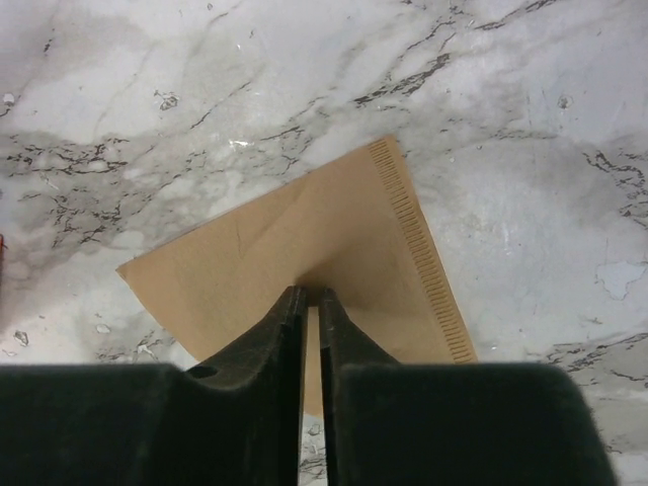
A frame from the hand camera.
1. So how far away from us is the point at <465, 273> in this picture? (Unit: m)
0.143 m
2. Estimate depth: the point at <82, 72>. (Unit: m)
0.130 m
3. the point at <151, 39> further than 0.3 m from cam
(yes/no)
no
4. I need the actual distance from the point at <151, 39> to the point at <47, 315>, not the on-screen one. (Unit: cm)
12.4 cm
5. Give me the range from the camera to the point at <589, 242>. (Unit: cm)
13.4 cm
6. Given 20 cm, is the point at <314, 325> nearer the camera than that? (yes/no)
yes
